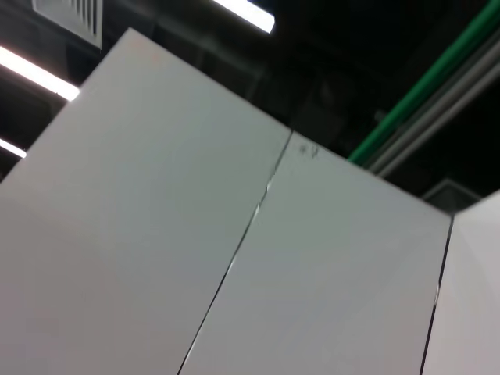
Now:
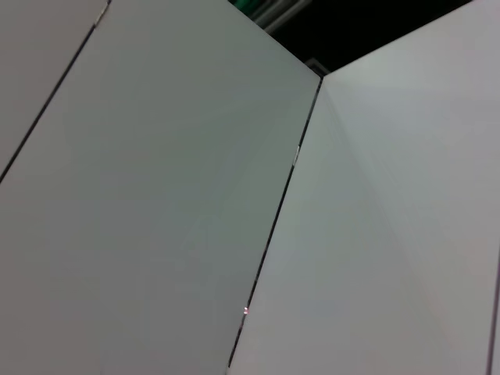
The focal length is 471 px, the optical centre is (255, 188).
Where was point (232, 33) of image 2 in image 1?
[365, 192]
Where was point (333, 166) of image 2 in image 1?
[474, 304]
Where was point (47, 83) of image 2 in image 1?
[228, 252]
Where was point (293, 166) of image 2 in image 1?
[435, 304]
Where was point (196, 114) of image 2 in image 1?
[341, 264]
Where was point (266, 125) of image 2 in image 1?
[404, 267]
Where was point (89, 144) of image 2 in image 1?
[259, 298]
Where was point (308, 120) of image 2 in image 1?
[444, 258]
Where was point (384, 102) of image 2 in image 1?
out of view
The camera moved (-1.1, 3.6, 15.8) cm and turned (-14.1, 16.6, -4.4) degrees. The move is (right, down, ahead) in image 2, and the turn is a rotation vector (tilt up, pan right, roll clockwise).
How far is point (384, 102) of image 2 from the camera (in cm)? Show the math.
Match in image 1: out of view, so can't triangulate
Depth by eye ≈ 73.0 cm
